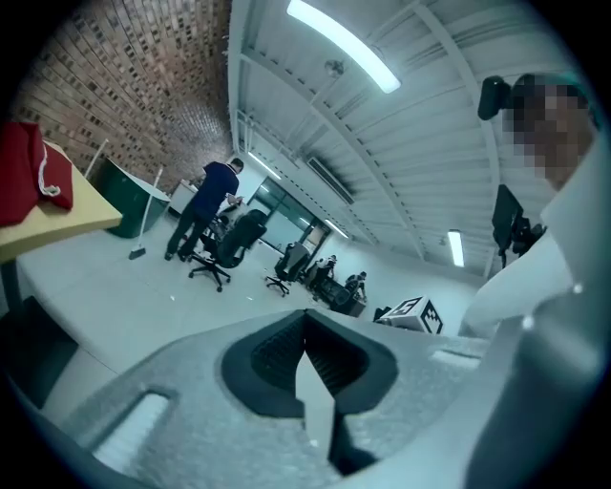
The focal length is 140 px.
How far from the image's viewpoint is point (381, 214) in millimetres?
3288

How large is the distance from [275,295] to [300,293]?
1.25m

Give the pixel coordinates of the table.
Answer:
(67, 215)

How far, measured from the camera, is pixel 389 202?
247.0cm

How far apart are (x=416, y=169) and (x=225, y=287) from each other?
324.4cm

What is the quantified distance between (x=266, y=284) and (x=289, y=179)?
334.0 centimetres

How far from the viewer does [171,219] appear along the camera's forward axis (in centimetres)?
235.8

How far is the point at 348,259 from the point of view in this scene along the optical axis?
522.7 centimetres

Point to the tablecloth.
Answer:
[24,172]

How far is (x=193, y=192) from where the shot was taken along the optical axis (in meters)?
2.62

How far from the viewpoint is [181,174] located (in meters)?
2.26

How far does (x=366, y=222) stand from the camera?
414.8 cm

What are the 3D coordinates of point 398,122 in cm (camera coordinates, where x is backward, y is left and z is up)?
(-128.0, -113.0, 144.4)

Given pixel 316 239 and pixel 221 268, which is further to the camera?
pixel 316 239

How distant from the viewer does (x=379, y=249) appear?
456.2 cm

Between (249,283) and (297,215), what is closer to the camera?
(249,283)

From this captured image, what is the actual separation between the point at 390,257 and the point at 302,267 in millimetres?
2970

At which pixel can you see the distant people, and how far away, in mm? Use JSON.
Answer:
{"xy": [328, 277], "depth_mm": 4888}

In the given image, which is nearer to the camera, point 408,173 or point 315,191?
point 408,173

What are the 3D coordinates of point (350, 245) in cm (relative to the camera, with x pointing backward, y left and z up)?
(-546.1, -175.5, -18.4)
